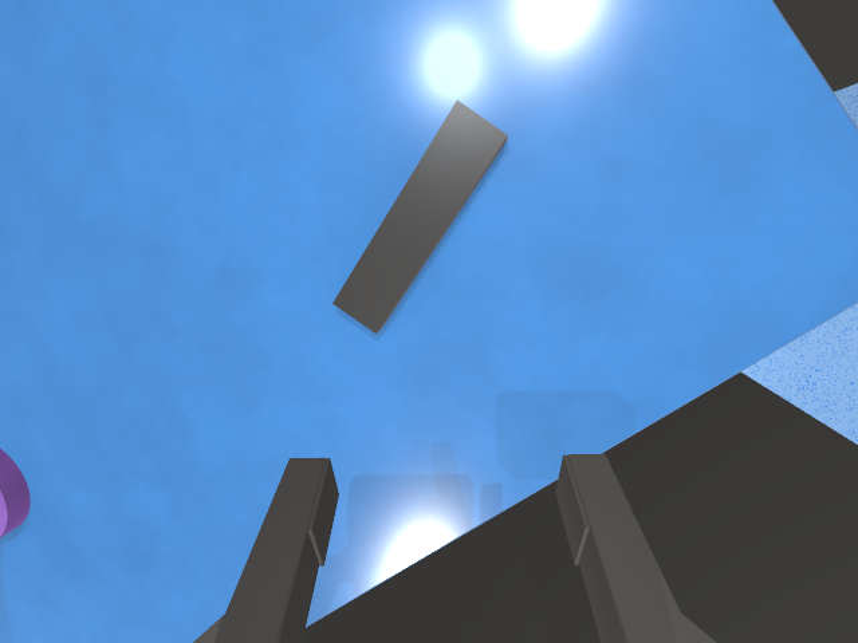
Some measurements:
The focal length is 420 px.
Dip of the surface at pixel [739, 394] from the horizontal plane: 90°
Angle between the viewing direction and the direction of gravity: 16°
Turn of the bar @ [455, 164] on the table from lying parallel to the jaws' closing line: 54°
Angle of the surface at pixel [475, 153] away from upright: 90°
